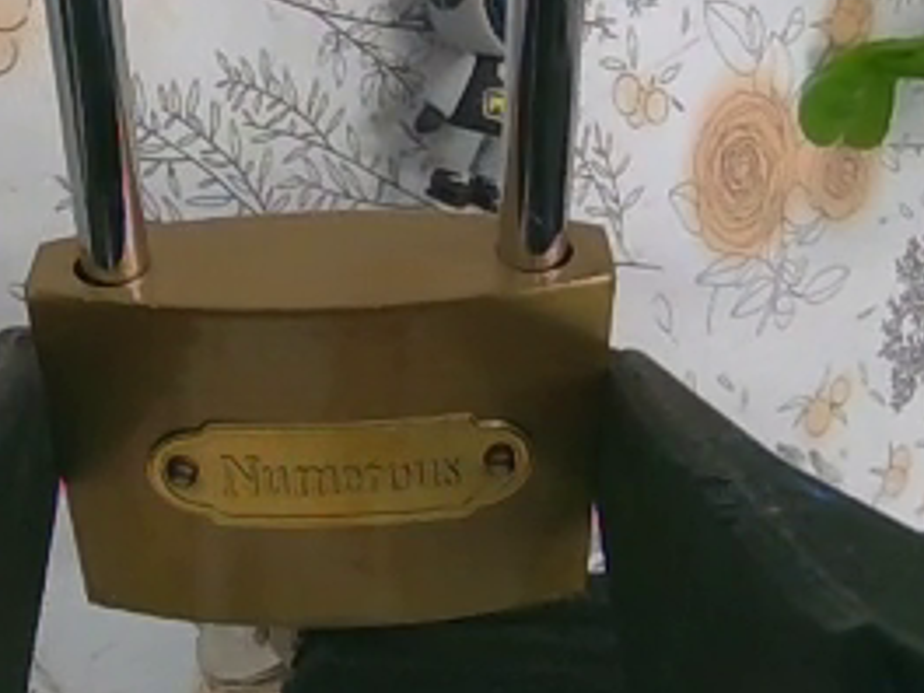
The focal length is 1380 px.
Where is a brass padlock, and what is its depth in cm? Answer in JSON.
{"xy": [323, 421], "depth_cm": 13.3}
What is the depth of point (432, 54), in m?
0.27
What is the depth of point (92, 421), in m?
0.14
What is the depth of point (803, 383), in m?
0.36
